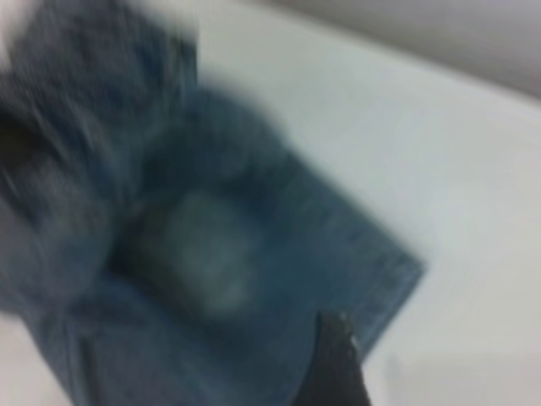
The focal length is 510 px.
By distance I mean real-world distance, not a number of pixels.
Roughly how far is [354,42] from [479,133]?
14.1cm

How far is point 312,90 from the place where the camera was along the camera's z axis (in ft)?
1.53

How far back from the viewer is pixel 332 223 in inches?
16.51

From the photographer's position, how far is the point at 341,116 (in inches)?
17.90

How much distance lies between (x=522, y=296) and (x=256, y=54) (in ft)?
1.01

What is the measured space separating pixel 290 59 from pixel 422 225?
0.20 metres

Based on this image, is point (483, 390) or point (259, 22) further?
point (259, 22)

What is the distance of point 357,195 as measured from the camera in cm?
42.8

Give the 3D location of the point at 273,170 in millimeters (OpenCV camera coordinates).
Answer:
(7, -32, 444)

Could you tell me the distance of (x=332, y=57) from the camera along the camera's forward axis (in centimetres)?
47.5

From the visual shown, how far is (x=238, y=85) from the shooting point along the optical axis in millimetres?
482

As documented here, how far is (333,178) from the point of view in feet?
1.43

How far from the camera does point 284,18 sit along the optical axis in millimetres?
500

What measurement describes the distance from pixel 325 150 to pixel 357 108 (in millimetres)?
48

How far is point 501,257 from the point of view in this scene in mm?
395

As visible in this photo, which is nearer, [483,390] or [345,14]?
[483,390]

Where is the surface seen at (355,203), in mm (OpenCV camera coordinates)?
(74, -4, 425)

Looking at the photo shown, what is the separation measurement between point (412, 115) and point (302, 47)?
12.3cm

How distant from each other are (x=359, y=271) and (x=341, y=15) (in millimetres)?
263

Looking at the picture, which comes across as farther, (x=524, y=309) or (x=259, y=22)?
(x=259, y=22)

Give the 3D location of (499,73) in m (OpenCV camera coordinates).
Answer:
(0.216, -0.125, 0.480)
